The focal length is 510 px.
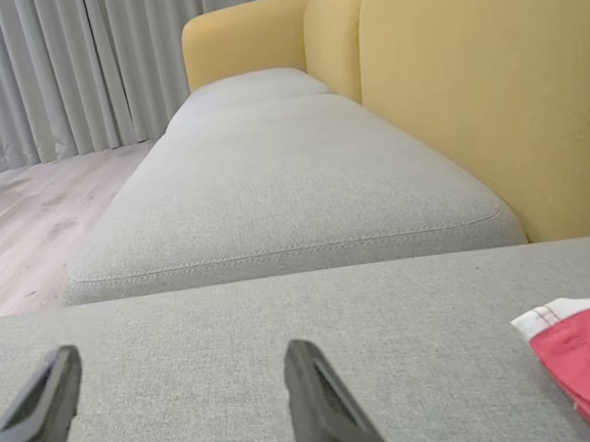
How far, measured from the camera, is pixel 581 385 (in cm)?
22.6

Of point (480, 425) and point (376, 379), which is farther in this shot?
point (376, 379)

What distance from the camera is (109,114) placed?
142.04 inches

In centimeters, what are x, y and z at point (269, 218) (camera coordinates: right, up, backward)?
(-3.0, 0.3, -62.8)

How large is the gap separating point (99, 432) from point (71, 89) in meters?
3.742

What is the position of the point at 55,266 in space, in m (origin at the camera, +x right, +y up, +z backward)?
(-0.780, -0.135, -1.562)

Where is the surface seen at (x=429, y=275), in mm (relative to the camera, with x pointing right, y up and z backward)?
(94, -41, -389)

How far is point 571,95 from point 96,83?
3.478m

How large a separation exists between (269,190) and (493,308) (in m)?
0.404

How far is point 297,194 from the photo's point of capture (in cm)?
67.1

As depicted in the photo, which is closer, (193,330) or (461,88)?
(193,330)

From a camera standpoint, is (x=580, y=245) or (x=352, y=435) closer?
(x=352, y=435)

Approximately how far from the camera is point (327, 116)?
3.811ft

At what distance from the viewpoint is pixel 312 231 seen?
60.2 cm

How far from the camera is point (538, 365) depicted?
0.272 metres

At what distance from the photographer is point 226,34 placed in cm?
274.2

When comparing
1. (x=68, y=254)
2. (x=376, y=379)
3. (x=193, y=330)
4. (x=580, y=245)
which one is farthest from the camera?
(x=68, y=254)

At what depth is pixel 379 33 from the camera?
1.333m

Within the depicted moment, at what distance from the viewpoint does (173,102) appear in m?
3.653

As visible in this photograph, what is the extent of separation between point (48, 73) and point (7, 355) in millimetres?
3656

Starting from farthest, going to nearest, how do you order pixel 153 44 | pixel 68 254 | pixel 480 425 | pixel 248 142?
pixel 153 44 → pixel 68 254 → pixel 248 142 → pixel 480 425

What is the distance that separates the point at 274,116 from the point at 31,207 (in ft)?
5.634

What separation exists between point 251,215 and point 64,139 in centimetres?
344.3
